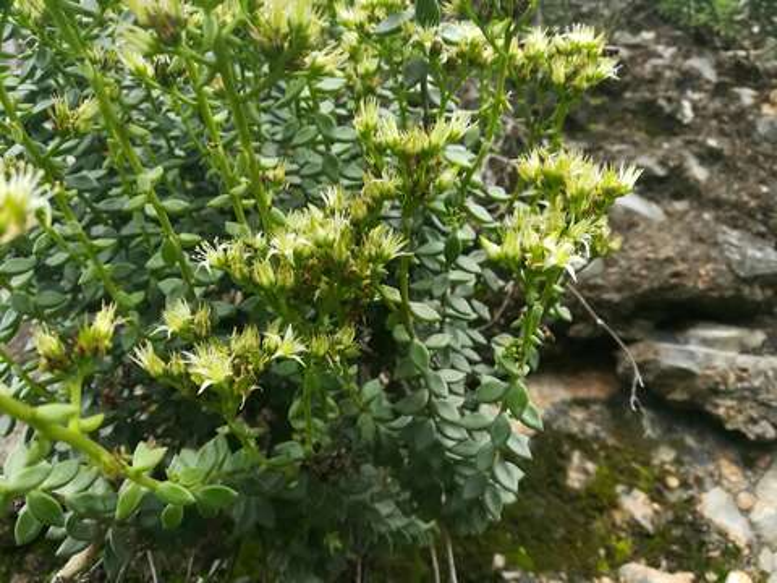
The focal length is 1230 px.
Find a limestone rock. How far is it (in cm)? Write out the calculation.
Position in the image: (726, 515)
Edge pixels: (704, 493), (750, 543)
Size in the image = √((750 - 704)² + (543 - 493)²) = 68 px
True size ≈ 2.6 cm
Depth = focal length · true size / size in the image = 1230 · 2.6 / 68 = 47.0 cm
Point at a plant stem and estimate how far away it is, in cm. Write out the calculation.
Position in the image: (243, 133)
Edge pixels: (217, 41), (269, 229)
Size in the image = √((269 - 217)² + (229 - 41)²) = 195 px
True size ≈ 5.5 cm
Depth = focal length · true size / size in the image = 1230 · 5.5 / 195 = 34.7 cm
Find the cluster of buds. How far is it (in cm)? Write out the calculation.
Position in the image: (309, 256)
Edge pixels: (204, 264), (400, 250)
Size in the image = √((400 - 204)² + (264 - 250)²) = 196 px
True size ≈ 5.6 cm
Depth = focal length · true size / size in the image = 1230 · 5.6 / 196 = 35.1 cm
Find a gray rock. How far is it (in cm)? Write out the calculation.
Position in the image: (722, 337)
Edge pixels: (679, 334), (764, 340)
Size in the image = √((764 - 679)² + (340 - 334)²) = 85 px
True size ≈ 3.6 cm
Depth = focal length · true size / size in the image = 1230 · 3.6 / 85 = 52.1 cm
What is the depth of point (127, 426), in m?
0.420
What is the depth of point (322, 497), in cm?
39.8
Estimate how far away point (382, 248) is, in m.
0.358
